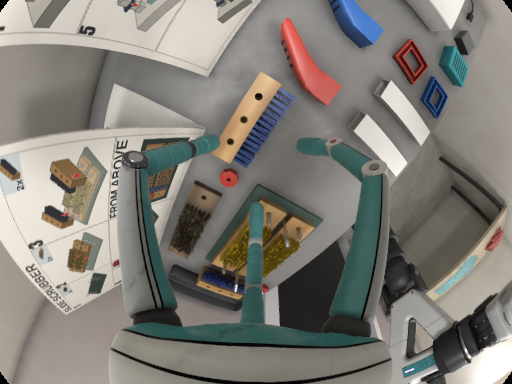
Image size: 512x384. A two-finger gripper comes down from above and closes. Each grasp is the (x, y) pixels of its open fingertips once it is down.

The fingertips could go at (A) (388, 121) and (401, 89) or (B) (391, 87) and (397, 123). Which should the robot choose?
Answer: A

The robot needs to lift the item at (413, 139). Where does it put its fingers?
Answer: [[388, 129], [414, 99]]

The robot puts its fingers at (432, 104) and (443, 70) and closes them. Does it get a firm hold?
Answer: No

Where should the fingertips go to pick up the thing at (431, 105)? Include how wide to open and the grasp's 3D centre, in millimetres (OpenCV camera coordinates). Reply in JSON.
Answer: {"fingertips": [[425, 114], [440, 83]], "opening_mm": 80, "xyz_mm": [328, -173, 205]}

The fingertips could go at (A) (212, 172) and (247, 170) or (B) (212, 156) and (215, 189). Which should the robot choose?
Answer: A

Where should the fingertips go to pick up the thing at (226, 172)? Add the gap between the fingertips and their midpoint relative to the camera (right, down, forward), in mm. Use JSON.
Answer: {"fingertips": [[215, 170], [244, 179]], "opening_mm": 50, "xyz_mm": [-43, -27, 304]}

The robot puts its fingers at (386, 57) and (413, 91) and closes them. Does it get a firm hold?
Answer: No

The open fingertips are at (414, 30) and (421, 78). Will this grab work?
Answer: No

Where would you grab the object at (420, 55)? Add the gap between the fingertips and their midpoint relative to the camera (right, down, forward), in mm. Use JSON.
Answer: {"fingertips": [[396, 41], [421, 79]], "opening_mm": 80, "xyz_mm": [253, -215, 181]}

